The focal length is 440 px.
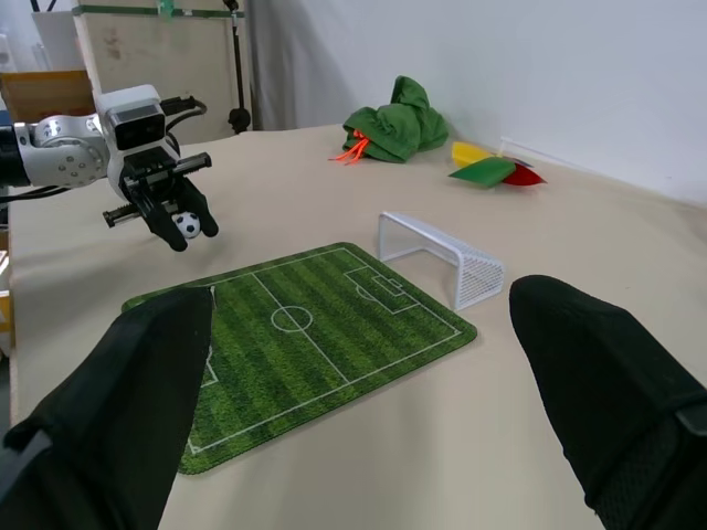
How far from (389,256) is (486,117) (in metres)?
0.554

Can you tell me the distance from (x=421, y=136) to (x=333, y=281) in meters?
0.498

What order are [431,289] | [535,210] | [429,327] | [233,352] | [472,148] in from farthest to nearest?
[472,148]
[535,210]
[431,289]
[429,327]
[233,352]

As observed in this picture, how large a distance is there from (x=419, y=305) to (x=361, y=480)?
17.4 centimetres

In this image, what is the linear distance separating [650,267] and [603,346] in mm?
460

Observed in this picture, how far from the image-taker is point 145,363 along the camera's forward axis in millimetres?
70

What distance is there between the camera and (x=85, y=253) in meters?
0.452

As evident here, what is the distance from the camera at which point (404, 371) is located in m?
0.303

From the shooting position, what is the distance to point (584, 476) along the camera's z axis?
0.075 m

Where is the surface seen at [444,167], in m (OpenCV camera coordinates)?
(0.168, -0.164, 0.743)

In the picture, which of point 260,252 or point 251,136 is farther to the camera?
point 251,136

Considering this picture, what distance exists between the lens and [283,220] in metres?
0.532

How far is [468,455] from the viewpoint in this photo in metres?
0.244

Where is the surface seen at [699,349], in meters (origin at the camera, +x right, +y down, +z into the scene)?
(0.271, 0.067, 0.327)

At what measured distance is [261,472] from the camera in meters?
0.234

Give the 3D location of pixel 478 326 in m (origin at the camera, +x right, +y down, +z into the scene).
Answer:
(0.108, 0.052, 0.352)

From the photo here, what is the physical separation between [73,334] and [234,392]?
15.4 cm

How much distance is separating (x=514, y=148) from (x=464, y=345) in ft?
2.039

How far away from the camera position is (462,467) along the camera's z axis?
9.34 inches

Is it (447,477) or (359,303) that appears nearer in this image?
(447,477)

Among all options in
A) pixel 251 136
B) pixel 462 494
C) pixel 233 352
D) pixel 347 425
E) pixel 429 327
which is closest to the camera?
pixel 462 494

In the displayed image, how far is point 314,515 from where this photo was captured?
0.701 ft

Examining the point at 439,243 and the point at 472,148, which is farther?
the point at 472,148
